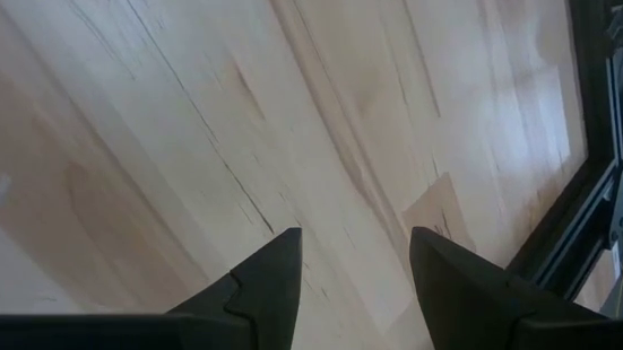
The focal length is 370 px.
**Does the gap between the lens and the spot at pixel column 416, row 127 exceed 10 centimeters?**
yes

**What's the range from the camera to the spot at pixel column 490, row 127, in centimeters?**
approximately 23.5 centimeters

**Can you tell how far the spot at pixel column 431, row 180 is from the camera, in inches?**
approximately 8.2 inches

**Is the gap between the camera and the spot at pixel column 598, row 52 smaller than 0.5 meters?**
yes

